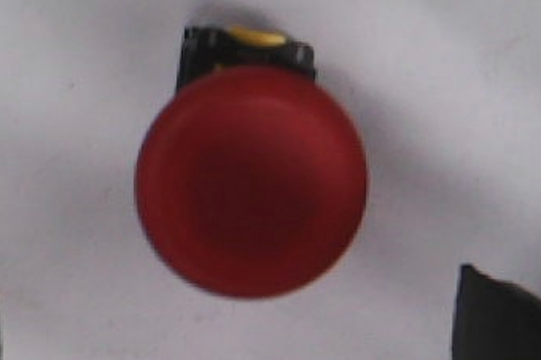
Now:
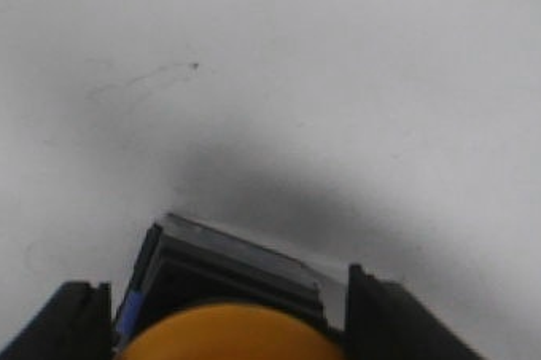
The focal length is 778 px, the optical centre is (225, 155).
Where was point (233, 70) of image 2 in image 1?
out of view
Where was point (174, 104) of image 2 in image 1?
out of view
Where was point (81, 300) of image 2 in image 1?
on the gripper
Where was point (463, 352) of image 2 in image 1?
on the gripper
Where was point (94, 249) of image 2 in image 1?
out of view
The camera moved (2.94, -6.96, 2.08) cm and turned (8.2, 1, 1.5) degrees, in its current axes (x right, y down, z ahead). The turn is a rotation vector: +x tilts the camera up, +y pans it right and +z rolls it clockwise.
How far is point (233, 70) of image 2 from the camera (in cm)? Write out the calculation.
Same point in image 1: out of view, so can't triangulate
Depth by eye ≈ 17.2 cm
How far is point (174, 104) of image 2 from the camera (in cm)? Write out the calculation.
Same point in image 1: out of view, so can't triangulate
Depth by eye ≈ 17.2 cm
